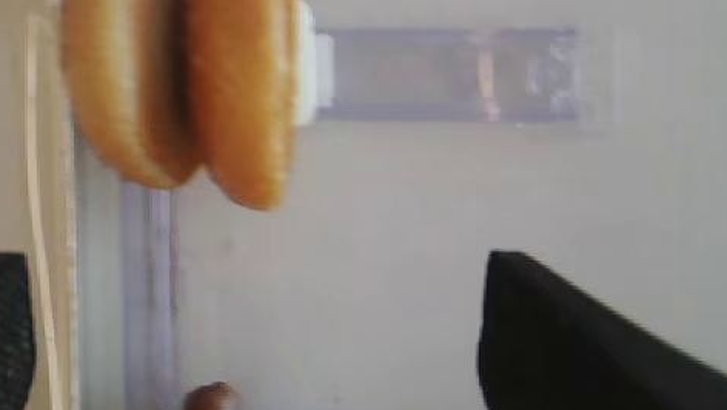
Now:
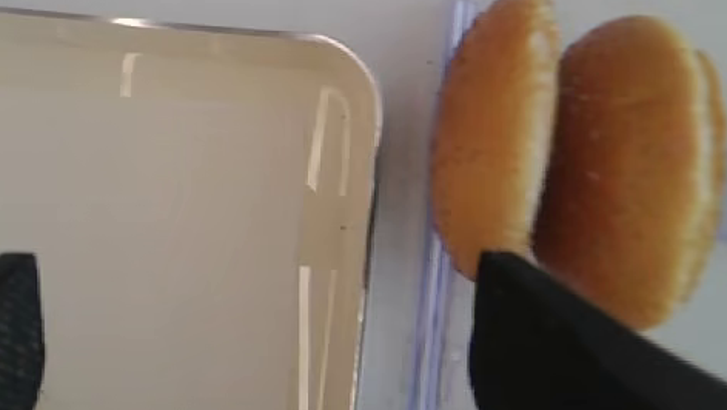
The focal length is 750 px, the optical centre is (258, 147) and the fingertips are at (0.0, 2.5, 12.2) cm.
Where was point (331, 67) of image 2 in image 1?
out of view
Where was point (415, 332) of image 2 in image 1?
[143, 247]
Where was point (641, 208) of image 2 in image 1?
[230, 85]
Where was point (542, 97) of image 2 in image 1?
out of view
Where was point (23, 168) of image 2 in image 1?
out of view
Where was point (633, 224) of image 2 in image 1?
[227, 101]
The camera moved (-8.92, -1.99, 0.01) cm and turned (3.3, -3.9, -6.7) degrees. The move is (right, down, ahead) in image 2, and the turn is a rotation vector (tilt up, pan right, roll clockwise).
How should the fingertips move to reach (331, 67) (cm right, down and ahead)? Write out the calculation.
In image 1: out of view, so can't triangulate
Depth by eye ≈ 28.6 cm
Right of the camera = (x − centre x) × depth ÷ focal length = (331 − 258) × 28.6 ÷ 750 = 2.8 cm
Down from the camera = (y − centre y) × depth ÷ focal length = (67 − 147) × 28.6 ÷ 750 = -3.1 cm
Offset = (right, down, depth) − fingertips = (2.8, -3.1, 28.6) − (0.0, 2.5, 12.2) = (2.8, -5.6, 16.4) cm
Between the fingers? no
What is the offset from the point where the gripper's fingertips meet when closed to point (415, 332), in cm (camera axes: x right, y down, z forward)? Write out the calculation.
In image 1: (143, 247)
Lens distortion: small
Corrected for the turn = (143, 247) rotated by (-3.3, 3.9, 6.7) degrees = (181, 279)
Disparity in x = 181 − 415 = -234 px
Pixels from centre = 181 − 258 = -77 px
Depth = (focal length × move right − pixels from centre × move ahead) ÷ disparity = (750 × (-8.92) − (-77) × 0.01) ÷ (-234) = (-6690 − (-0.77)) ÷ (-234) = -6689.23 ÷ (-234) = 28.6 cm
Right of the camera = (x − centre x) × depth ÷ focal length = (415 − 258) × 28.6 ÷ 750 = 6.0 cm
Down from the camera = (y − centre y) × depth ÷ focal length = (332 − 147) × 28.6 ÷ 750 = 7.1 cm
Offset = (right, down, depth) − fingertips = (6.0, 7.1, 28.6) − (0.0, 2.5, 12.2) = (6.0, 4.6, 16.4) cm
Between the fingers? no
